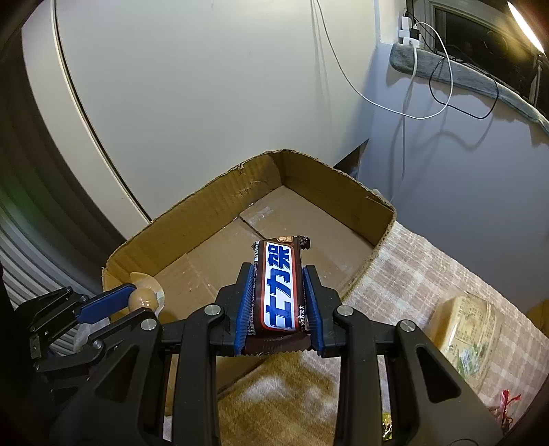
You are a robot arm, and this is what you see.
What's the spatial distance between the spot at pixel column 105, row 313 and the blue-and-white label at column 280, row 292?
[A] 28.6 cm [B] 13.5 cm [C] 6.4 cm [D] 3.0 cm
B
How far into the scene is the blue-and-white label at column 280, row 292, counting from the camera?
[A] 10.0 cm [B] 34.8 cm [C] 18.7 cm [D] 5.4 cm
A
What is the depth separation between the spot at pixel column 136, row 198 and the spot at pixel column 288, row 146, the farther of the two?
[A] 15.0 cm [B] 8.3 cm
A
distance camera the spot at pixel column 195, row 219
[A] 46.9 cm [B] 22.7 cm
B
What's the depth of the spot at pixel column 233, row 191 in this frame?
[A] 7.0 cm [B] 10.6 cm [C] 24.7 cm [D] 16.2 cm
C
